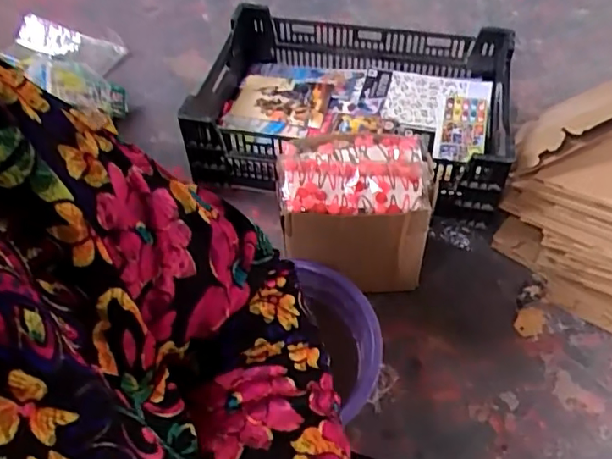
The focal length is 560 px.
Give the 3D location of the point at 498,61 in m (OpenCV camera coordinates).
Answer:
(0.417, -0.363, 1.221)

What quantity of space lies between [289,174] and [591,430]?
0.598 meters

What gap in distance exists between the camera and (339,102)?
1280 mm

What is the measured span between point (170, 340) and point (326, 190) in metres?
0.611

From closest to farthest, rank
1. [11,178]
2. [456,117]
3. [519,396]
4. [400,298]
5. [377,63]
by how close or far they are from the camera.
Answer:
[11,178], [519,396], [400,298], [456,117], [377,63]

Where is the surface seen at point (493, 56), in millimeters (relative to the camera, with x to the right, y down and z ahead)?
(401, -370, 1208)

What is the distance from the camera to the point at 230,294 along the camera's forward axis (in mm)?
291

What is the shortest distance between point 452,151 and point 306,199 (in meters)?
0.426

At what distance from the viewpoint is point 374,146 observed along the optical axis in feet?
3.053

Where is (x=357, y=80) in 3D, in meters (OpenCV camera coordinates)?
(0.120, -0.347, 1.318)

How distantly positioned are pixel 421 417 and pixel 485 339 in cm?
17.5

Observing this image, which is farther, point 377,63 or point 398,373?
point 377,63

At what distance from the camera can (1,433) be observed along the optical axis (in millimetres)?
179

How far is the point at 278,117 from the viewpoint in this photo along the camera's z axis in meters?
1.265

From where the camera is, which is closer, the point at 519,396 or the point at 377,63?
the point at 519,396

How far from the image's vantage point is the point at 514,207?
1016 millimetres

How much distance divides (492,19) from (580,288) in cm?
97.4

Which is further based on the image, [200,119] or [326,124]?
[326,124]

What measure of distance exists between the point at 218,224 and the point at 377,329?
0.570 meters

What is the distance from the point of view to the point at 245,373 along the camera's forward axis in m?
0.278

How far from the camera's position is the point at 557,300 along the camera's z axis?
3.226 feet

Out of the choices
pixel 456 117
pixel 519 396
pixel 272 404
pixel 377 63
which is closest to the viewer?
pixel 272 404

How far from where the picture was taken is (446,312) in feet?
3.182
